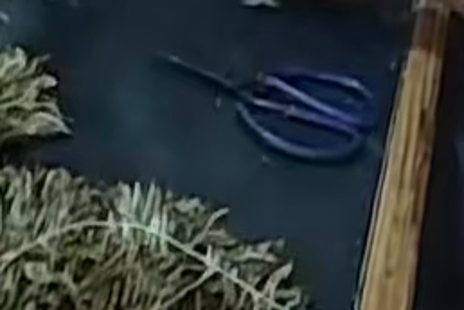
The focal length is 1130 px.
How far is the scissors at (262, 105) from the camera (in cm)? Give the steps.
Opposite edges: (166, 63), (367, 86)
Real span parallel to the image plane ≈ 13.0 cm
Span in the image = √((367 − 166)² + (86 − 63)²) = 202 px
Depth = focal length × real span / span in the image = 1130 × 13.0 / 202 = 72.7 cm
